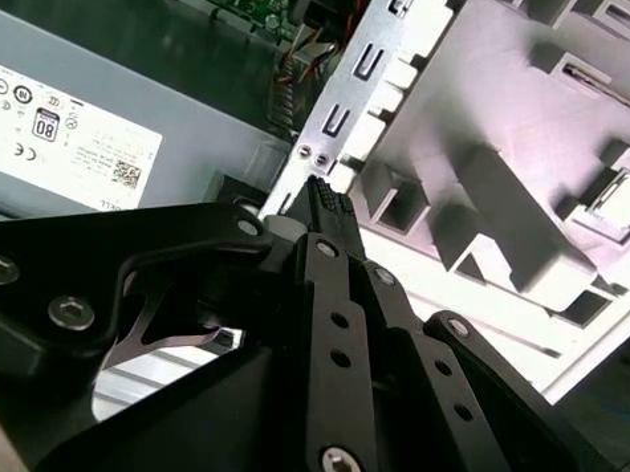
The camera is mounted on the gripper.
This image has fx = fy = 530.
Compute the norm of the vector from pixel <61, 320> to pixel <399, 0>. Measure in cm.

14.0

Compute the norm of the vector from pixel <337, 27> to pixel <474, 232>. Measure in cm.

22.0

Compute the norm of the vector from pixel <454, 29> to pixel <264, 301>. Measure in cm.

27.7

How far off is pixel <264, 301> from whoever took this picture? Measure in cm.

11.4

Which is more close to camera, pixel <90, 183> or pixel <454, 29>?

pixel <90, 183>

Estimate how far from the lens pixel <337, 27> is. Measure in cm.

18.3

